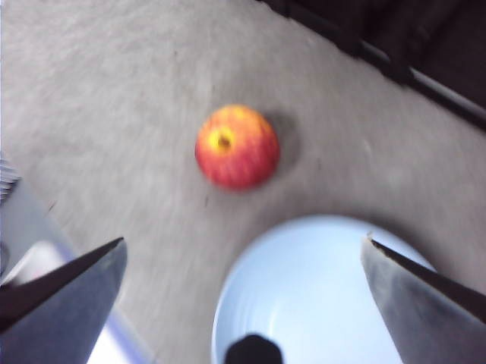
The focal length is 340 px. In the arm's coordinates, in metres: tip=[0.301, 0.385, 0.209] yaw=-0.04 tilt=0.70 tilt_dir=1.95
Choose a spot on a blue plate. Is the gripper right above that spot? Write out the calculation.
Blue plate: at (319, 289)
Going straight down, the gripper lands at: (315, 262)
Gap right in the image: about 0.002 m
Gap up in the image: about -0.024 m
Image right, in the arm's axes = (cos(yaw), sin(yaw)) = (cos(-0.04), sin(-0.04)) = (0.999, -0.040)
Image up, in the arm's axes = (-sin(yaw), cos(yaw)) = (0.040, 0.999)
Move = gap right * image right + gap up * image up = 0.002 * (0.999, -0.040) + (-0.024) * (0.040, 0.999) = (0.001, -0.024) m
New position = tip + move = (0.301, 0.385) + (0.001, -0.024) = (0.302, 0.361) m
Distance to move = sqrt(0.001^2 + (-0.024)^2) = 0.024 m
Lined up (within 0.02 m)? 0.024 >= 0.02, so no
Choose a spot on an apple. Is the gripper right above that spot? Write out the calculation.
Apple: at (237, 147)
Going straight down, the gripper lands at: (315, 262)
Gap right in the image: about -0.053 m
Gap up in the image: about 0.091 m
Image right, in the arm's axes = (cos(yaw), sin(yaw)) = (cos(-0.04), sin(-0.04)) = (0.999, -0.040)
Image up, in the arm's axes = (-sin(yaw), cos(yaw)) = (0.040, 0.999)
Move = gap right * image right + gap up * image up = -0.053 * (0.999, -0.040) + 0.091 * (0.040, 0.999) = (-0.049, 0.093) m
New position = tip + move = (0.301, 0.385) + (-0.049, 0.093) = (0.252, 0.478) m
Distance to move = sqrt((-0.049)^2 + 0.093^2) = 0.105 m
Lined up (within 0.02 m)? 0.105 >= 0.02, so no
